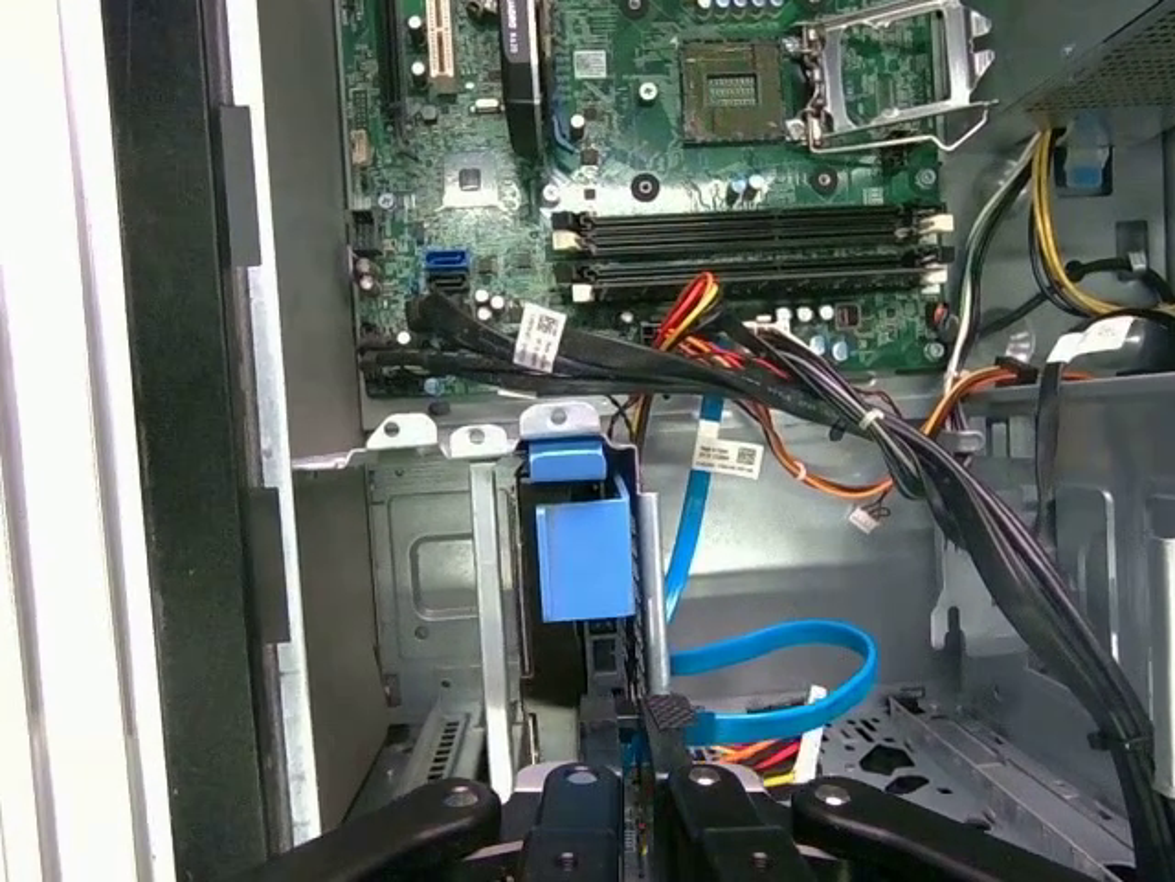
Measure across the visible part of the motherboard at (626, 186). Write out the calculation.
True size: about 24.3 cm
Edges: (347, 186), (939, 186)
Apparent size = 939 - 347 = 592 px
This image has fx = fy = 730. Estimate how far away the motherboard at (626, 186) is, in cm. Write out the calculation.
Distance = focal length * true size / apparent size = 730 * 24.3 / 592 = 30.0 cm
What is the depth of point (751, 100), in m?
0.298
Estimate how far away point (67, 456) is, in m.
0.307
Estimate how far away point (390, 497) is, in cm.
30.9
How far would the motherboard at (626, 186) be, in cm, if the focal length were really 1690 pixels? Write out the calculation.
Distance = focal length * true size / apparent size = 1690 * 24.3 / 592 = 69.4 cm
